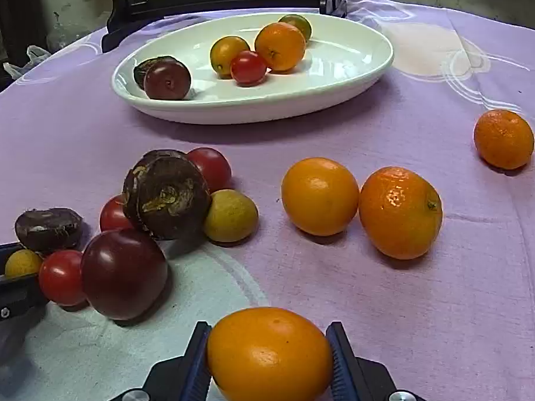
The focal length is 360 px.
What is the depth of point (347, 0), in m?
0.480
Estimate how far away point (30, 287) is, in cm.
15.2
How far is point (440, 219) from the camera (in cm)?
15.0
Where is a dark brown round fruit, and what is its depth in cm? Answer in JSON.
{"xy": [123, 268], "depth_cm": 13.9}
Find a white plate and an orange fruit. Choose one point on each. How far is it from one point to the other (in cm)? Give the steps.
White plate: pixel (348, 55), depth ≈ 31.7 cm
Orange fruit: pixel (269, 360), depth ≈ 9.5 cm
Difference in the image plane ≈ 23.0 cm
Depth difference = 31.7 − 9.5 = 22.2 cm
Straight-line distance = √(difference in the image plane² + depth difference²) = √(23.0² + 22.2²) = 32.0 cm
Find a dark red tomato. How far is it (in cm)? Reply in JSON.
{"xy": [58, 276], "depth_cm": 15.0}
